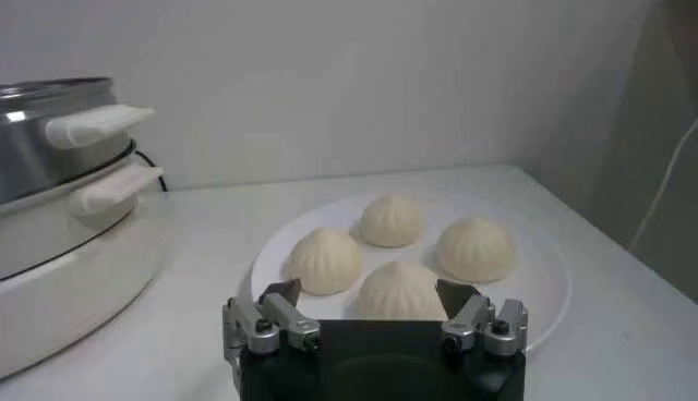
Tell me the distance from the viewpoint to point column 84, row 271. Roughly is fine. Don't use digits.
Thirty-two centimetres.
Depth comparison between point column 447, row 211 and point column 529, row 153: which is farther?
Point column 529, row 153.
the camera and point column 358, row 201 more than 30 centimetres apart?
Yes.
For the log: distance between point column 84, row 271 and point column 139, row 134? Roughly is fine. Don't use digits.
Thirty-two centimetres.
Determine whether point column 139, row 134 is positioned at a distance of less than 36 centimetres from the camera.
No.
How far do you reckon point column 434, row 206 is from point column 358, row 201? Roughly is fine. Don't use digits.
Eleven centimetres.
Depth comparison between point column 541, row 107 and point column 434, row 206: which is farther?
Point column 541, row 107.
